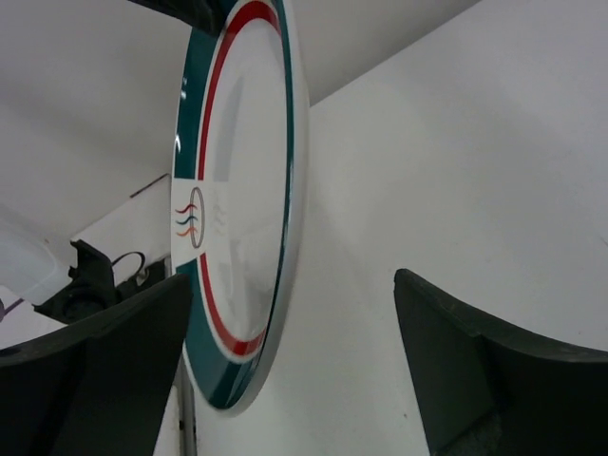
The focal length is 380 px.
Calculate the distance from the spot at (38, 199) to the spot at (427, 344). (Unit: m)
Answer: About 0.762 meters.
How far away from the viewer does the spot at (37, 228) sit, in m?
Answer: Looks like 0.384 meters.
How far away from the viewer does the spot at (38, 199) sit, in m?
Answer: Estimated at 0.665 meters.
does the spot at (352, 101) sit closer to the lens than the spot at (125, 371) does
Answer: nope
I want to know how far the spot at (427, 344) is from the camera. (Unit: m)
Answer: About 0.111 meters from the camera.
